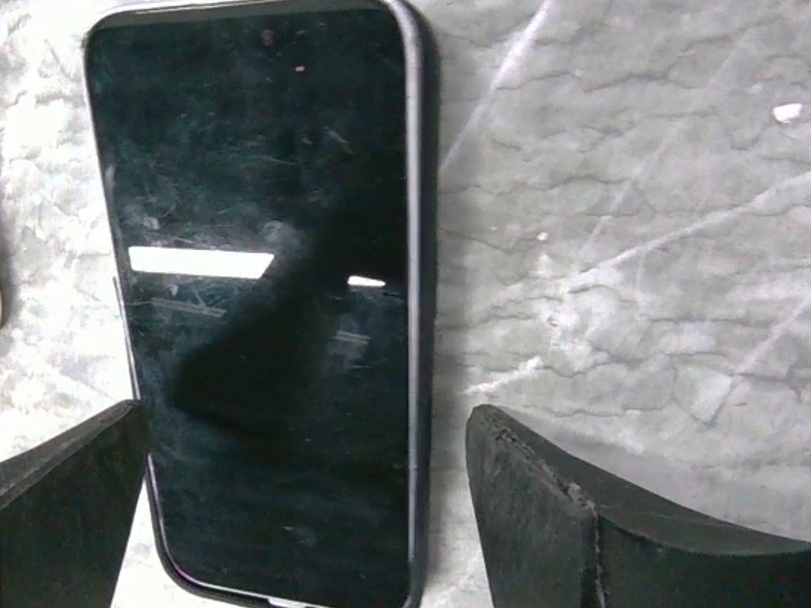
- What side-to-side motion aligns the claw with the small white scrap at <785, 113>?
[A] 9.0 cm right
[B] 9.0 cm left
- A
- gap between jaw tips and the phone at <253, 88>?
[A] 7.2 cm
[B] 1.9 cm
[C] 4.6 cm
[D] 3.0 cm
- A
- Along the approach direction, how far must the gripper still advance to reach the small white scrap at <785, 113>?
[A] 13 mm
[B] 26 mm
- B
